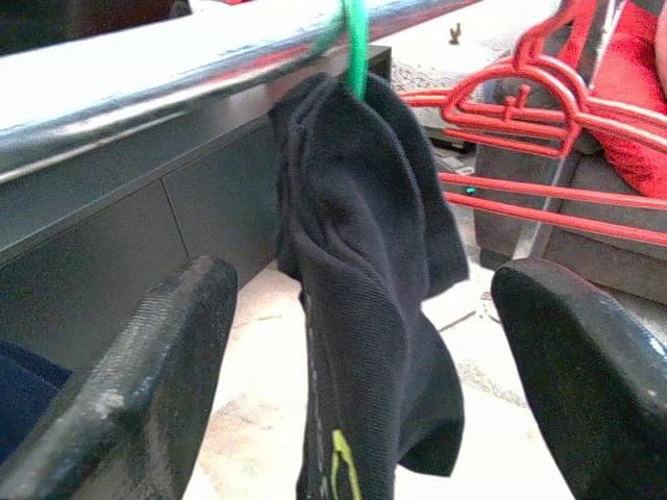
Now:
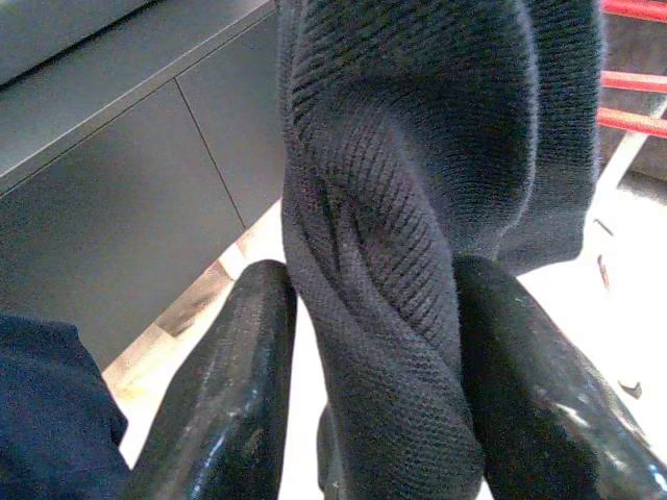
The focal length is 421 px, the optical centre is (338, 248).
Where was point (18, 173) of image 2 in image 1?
[17, 252]
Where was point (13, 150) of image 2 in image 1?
[13, 233]
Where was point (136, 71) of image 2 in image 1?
[127, 172]
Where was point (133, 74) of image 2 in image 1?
[126, 174]
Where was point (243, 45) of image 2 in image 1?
[218, 154]
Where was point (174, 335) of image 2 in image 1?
hidden
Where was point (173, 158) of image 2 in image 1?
[152, 245]
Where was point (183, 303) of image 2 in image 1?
hidden
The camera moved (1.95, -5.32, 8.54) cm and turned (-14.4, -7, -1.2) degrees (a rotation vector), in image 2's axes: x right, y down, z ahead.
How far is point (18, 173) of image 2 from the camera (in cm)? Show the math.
In image 1: (17, 252)
Lens distortion: small
Without the rotation = (17, 252) rotated by (14.4, 7, 1.2) degrees = (85, 142)
Shift in x = 85 - 18 = 67 px
Pixels from centre = 85 - 338 = -253 px
Depth = (focal length * move right - pixels from centre * move ahead) / shift = (421 * 1.95 - (-253) * 8.54) / 67 = (820.95 - (-2160.62)) / 67 = 2981.57 / 67 = 44.5 cm
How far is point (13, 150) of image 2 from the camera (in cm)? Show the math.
In image 1: (13, 233)
Lens distortion: small
Without the rotation = (13, 233) rotated by (14.4, 7, 1.2) degrees = (79, 123)
Shift in x = 79 - 13 = 66 px
Pixels from centre = 79 - 338 = -259 px
Depth = (focal length * move right - pixels from centre * move ahead) / shift = (421 * 1.95 - (-259) * 8.54) / 66 = (820.95 - (-2211.86)) / 66 = 3032.81 / 66 = 46.0 cm
